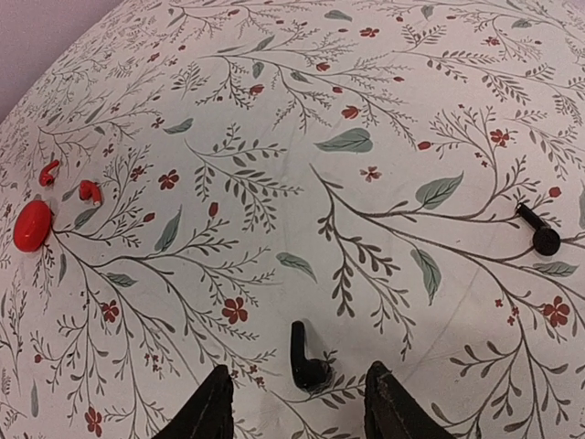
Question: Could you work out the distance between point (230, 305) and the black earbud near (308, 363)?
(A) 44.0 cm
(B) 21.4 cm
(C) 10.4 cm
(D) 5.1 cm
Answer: D

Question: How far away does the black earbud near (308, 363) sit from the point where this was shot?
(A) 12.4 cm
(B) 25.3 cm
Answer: A

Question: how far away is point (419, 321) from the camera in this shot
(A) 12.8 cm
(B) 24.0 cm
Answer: A

